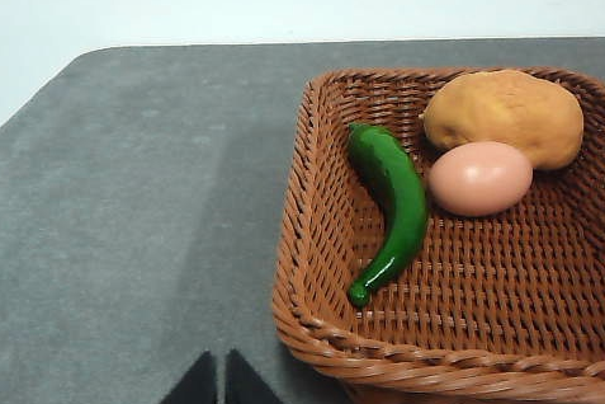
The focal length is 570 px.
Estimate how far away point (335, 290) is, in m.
0.28
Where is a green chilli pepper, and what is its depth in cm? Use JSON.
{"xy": [392, 205], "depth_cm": 32.8}
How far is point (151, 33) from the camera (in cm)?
71.8
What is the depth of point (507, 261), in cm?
31.4
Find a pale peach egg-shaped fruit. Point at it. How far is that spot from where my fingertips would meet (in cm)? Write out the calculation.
Where the fingertips would meet: at (225, 367), depth: about 12.3 cm
Pale peach egg-shaped fruit: at (478, 175), depth: about 32.7 cm
Forward = object depth - fingertip depth = 32.7 - 12.3 = 20.4 cm
Right of the fingertips: about 14.5 cm
Down from the fingertips: about -6.0 cm
Total distance = sqrt(forward^2 + right^2 + down^2) = sqrt(20.4^2 + 14.5^2 + (-6.0)^2) = 25.7 cm
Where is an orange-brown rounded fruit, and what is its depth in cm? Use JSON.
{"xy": [505, 113], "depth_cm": 35.1}
